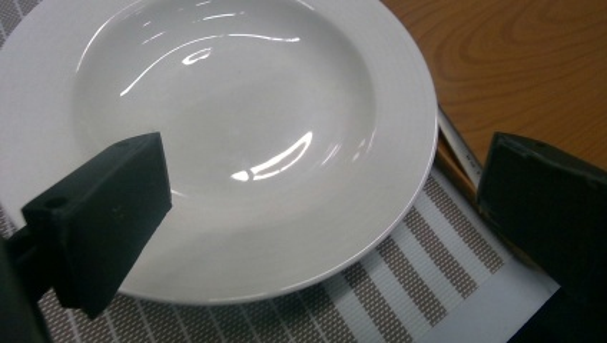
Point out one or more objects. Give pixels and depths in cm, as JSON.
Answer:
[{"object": "plate", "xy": [222, 129], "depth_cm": 17.4}]

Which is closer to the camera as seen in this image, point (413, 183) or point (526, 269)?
point (413, 183)

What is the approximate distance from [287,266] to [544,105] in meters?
0.21

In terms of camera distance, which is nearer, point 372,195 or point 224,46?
point 372,195

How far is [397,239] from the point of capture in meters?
0.17

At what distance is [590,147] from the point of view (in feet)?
0.67

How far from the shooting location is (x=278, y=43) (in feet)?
0.67

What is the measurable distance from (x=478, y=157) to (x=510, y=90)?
0.220 ft

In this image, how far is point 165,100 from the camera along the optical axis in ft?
0.58

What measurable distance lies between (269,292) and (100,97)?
139 mm

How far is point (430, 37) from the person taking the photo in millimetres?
229

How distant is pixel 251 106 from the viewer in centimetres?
18.2

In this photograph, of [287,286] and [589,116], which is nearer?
[287,286]

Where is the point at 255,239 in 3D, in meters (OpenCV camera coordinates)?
(-0.020, 0.029, 0.131)

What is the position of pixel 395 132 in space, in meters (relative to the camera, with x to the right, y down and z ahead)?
(0.047, -0.020, 0.159)

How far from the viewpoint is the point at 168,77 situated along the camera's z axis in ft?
0.60

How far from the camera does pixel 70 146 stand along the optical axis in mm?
143

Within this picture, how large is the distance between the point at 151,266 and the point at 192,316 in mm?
36
